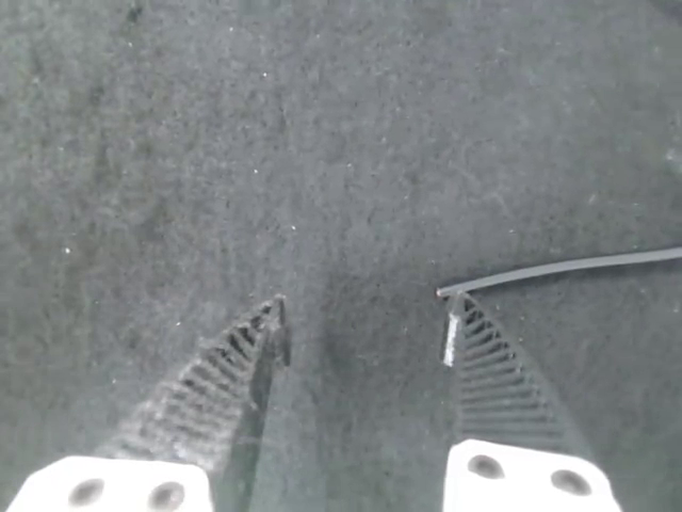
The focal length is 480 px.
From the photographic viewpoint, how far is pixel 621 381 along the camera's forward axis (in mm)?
130

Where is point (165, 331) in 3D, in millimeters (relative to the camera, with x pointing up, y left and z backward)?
(-23, 48, -138)

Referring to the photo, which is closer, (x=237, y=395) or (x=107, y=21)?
(x=237, y=395)

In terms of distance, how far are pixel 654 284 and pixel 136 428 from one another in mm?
130

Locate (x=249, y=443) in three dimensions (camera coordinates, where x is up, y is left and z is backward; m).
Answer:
(-0.037, 0.016, -0.093)

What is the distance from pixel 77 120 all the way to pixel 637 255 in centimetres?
15.9

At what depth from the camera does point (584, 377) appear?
5.13 inches

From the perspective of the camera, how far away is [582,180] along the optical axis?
0.430ft

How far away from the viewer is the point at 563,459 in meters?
0.076

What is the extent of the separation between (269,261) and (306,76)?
5.3 centimetres

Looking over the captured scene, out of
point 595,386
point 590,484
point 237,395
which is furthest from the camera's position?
point 595,386

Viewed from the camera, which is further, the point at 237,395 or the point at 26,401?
the point at 26,401

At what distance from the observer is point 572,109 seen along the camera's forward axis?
13.1cm

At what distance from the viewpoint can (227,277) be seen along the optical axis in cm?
13.7

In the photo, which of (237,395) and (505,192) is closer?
(237,395)

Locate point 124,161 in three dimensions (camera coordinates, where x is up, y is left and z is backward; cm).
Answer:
(2.5, 6.0, -13.8)

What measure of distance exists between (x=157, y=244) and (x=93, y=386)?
0.146ft

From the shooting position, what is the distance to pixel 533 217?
5.18 inches

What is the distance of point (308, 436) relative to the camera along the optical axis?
13.5 cm

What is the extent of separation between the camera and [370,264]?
13.4 centimetres

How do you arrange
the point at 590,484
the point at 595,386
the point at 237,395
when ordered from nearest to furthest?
the point at 590,484 < the point at 237,395 < the point at 595,386

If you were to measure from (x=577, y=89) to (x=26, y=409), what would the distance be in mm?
179

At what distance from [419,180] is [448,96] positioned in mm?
24
